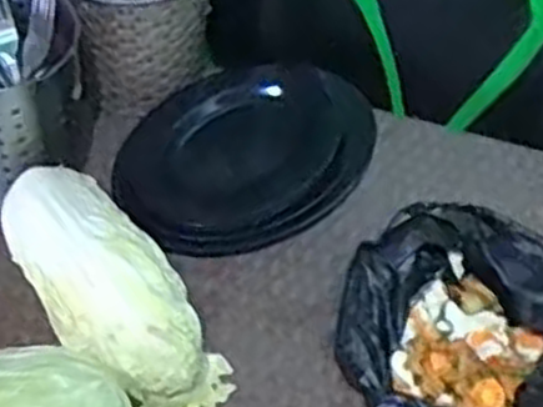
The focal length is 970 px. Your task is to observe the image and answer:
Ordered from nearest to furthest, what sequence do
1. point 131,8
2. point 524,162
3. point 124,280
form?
point 124,280
point 131,8
point 524,162

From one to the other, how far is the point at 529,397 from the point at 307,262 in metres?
0.195

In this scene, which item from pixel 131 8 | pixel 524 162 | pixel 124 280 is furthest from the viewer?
pixel 524 162

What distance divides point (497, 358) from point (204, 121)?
31.0 cm

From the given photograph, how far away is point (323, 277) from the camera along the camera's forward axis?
0.751m

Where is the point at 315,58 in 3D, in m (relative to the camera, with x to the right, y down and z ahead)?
(0.039, -0.130, 0.876)

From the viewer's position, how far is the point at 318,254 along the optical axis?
76.3 cm

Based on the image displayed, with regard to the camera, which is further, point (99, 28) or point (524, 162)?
point (524, 162)

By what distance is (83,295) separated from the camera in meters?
0.643

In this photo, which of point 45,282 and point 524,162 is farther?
point 524,162

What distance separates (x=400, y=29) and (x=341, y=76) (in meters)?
0.069

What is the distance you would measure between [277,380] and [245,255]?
0.110m

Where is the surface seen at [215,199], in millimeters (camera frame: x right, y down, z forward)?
(-45, -3, 779)

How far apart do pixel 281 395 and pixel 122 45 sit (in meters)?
0.304

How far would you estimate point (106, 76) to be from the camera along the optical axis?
80.4cm

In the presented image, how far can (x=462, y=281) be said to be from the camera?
0.735m

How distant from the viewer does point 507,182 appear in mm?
831

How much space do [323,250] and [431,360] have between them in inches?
5.06

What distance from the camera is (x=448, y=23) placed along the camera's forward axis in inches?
32.72

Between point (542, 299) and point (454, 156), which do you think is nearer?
point (542, 299)

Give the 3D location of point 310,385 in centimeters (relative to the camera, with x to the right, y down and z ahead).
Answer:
(2.8, 13.0, 69.2)

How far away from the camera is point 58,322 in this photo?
2.152ft

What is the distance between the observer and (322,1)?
84.5 centimetres
